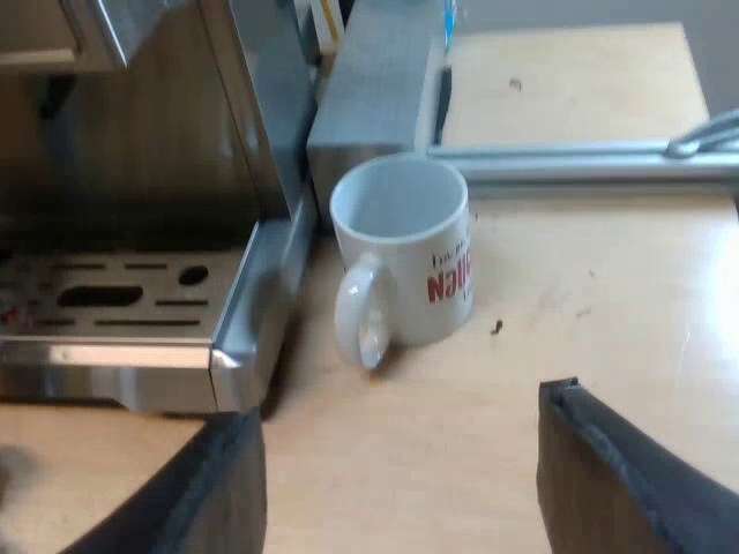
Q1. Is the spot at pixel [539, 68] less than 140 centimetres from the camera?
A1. Yep

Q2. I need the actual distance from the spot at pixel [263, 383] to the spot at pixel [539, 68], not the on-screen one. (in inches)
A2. About 16.9 inches

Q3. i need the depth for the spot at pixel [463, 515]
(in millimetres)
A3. About 371 millimetres

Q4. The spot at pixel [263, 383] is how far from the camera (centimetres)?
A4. About 41.7 centimetres

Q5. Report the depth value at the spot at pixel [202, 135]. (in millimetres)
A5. About 440 millimetres

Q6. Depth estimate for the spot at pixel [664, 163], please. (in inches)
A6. About 19.9 inches

